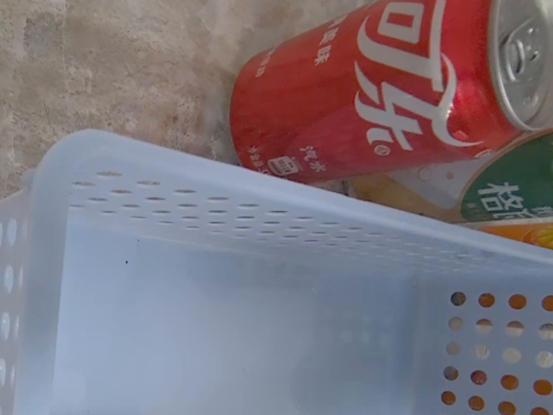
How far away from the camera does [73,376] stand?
20.2 cm

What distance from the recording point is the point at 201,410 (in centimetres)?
25.5

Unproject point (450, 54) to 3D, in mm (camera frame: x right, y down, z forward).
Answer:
(50, -44, 214)

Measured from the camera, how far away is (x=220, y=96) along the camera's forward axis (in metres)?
0.28

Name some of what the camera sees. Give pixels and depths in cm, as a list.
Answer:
- basket (230, 186): 16.9 cm

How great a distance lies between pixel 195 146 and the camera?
0.27 meters

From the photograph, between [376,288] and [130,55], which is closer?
[130,55]

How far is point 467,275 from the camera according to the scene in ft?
1.26

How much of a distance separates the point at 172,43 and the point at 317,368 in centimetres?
18.4

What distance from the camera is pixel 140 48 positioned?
0.800 ft

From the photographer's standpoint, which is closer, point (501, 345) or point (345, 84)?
point (345, 84)

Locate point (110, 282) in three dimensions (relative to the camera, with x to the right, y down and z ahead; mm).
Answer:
(-68, 29, 219)

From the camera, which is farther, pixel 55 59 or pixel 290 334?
pixel 290 334

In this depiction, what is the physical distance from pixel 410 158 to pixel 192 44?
0.352ft

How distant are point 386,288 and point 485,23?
0.621ft

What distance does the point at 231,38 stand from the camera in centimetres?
28.6

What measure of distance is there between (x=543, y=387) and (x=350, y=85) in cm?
22.0

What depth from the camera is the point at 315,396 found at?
0.32 metres
